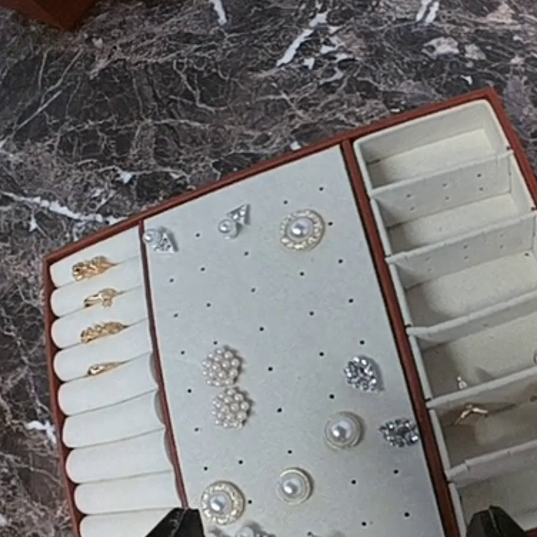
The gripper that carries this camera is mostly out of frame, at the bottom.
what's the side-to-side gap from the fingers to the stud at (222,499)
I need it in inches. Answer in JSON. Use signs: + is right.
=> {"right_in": -1.5}
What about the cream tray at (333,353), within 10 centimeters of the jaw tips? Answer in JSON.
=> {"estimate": true}
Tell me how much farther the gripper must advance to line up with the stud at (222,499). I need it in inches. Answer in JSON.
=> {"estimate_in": 1.8}
